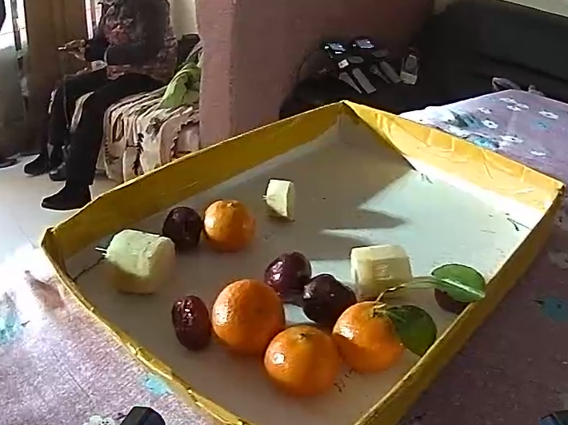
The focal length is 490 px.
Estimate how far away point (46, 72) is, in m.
2.417
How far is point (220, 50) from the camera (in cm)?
125.7
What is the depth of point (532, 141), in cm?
55.6
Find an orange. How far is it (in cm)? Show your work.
Position in the image: (302, 361)
Edges: (271, 341), (334, 379)
Span in the image = √((334 − 271)² + (379 − 341)²) = 74 px
Actual span ≈ 3.4 cm
Distance from the camera = focal length × actual span / span in the image = 490 × 3.4 / 74 = 22.5 cm
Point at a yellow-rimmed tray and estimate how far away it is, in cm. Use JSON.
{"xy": [373, 177], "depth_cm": 42.0}
